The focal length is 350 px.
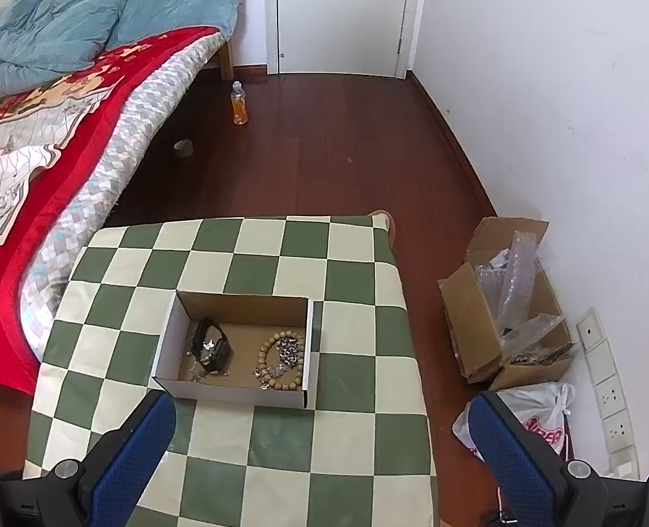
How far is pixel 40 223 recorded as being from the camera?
53.1 cm

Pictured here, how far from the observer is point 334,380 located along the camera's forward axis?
1.417 ft

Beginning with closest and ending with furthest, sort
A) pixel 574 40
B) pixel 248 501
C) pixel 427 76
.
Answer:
pixel 248 501 < pixel 574 40 < pixel 427 76

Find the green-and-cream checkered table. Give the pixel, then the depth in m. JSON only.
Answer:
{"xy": [266, 481], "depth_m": 0.346}

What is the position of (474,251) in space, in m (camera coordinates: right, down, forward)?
(0.413, -0.039, 0.912)

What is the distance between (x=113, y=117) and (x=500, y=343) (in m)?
1.176

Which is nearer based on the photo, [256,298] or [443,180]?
[256,298]

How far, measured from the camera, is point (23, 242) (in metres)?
0.491

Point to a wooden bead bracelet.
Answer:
(279, 359)

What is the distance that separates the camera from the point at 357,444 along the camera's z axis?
38.0 centimetres

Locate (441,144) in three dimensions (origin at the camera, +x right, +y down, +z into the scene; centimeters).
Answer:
(58.3, -60.3, 163.6)

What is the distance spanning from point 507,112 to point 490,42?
34.1cm

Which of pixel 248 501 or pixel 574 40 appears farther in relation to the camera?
pixel 574 40

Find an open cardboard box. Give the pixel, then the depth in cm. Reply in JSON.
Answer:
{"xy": [169, 334], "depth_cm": 39.8}

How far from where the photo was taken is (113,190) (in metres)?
0.705

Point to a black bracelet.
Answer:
[212,343]

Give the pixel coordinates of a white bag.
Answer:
[530,418]

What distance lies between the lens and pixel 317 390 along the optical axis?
42.3 cm

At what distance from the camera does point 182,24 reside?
1.451 metres

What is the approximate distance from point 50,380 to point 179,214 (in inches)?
36.62

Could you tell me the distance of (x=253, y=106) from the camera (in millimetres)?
1796

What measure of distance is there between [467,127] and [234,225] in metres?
1.253
